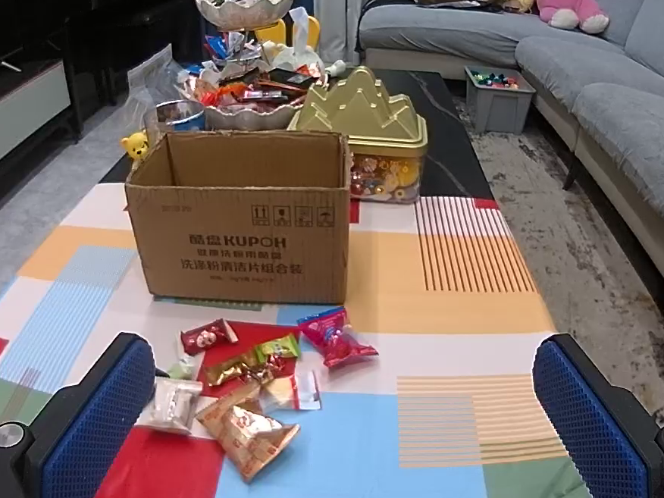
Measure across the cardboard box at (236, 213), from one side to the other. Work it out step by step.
Physical size ≈ 20.3 cm
Opposite edges: (235, 300), (238, 132)
Size in pixels = √((238 - 235)² + (300 - 132)²) = 168 px
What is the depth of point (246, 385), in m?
0.384
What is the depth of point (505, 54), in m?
2.002
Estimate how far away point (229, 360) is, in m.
0.431
